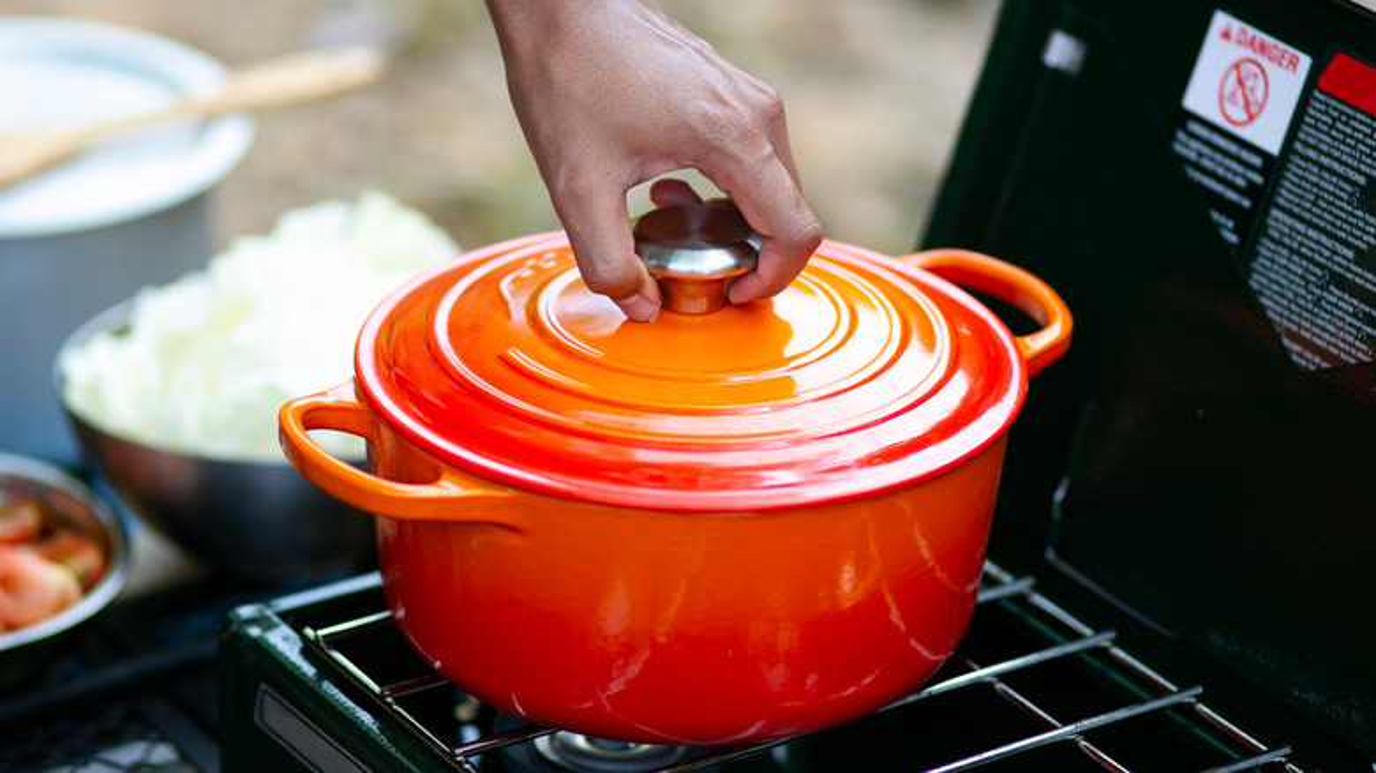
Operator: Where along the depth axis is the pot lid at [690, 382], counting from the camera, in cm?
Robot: 77.2 centimeters
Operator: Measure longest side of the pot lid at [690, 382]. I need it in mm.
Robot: 240 millimeters
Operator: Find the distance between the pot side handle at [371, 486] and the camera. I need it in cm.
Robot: 74.2 centimeters
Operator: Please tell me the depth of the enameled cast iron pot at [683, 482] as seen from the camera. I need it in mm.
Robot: 734 millimeters
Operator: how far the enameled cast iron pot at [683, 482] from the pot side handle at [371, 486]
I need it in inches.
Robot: 4.2 inches
